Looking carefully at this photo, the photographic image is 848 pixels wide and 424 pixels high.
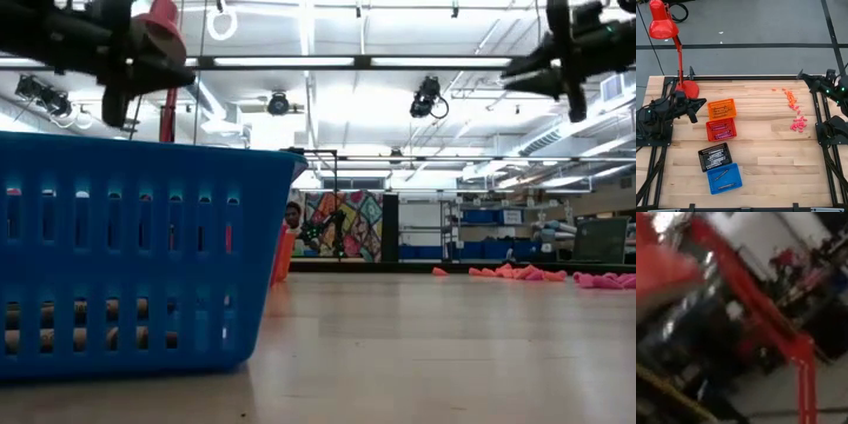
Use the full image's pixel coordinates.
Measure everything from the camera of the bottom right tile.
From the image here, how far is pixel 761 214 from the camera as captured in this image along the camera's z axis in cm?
533.1

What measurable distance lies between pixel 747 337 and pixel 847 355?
131.7 centimetres

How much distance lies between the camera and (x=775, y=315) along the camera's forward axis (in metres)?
0.720

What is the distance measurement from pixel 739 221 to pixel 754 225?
0.155 meters

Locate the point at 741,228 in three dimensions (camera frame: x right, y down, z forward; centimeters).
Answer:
(2.2, -96.7, 537.4)

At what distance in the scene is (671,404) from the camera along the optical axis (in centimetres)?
153.3

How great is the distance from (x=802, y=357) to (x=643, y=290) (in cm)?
24.1

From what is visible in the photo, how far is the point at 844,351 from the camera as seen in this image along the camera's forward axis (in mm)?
4834

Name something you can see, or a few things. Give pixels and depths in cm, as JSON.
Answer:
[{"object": "tall red desk lamp", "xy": [653, 257], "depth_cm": 66.5}]

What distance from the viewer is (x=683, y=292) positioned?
690 mm

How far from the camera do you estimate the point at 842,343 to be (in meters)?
4.783

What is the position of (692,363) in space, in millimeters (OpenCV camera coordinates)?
(-516, 509, 5501)

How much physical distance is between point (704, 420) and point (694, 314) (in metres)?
4.048

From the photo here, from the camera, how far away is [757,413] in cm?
499.6

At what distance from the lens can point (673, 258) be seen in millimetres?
669
